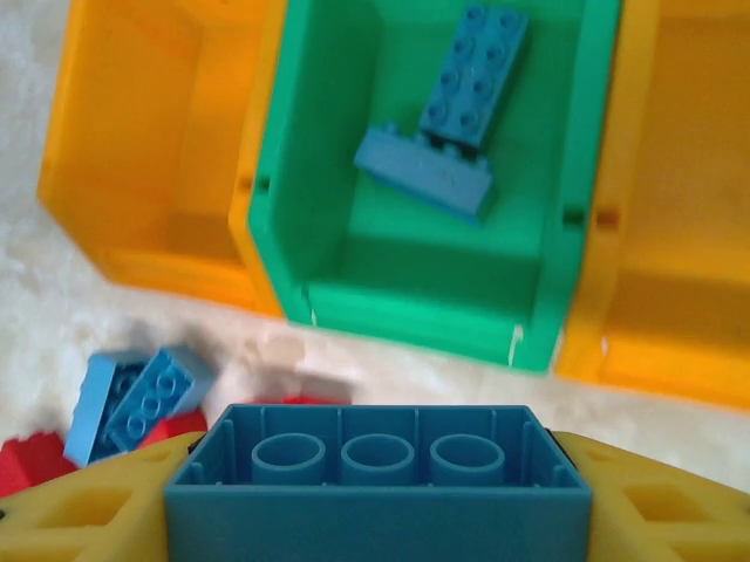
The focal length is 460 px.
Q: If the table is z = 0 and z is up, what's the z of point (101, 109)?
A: 6 cm
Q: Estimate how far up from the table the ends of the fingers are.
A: 14 cm
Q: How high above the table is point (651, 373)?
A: 4 cm
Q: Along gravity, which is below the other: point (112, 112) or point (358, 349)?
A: point (358, 349)
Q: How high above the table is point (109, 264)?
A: 4 cm
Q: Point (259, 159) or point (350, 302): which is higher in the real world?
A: point (259, 159)
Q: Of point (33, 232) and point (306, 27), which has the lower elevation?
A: point (33, 232)
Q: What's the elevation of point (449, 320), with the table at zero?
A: 4 cm
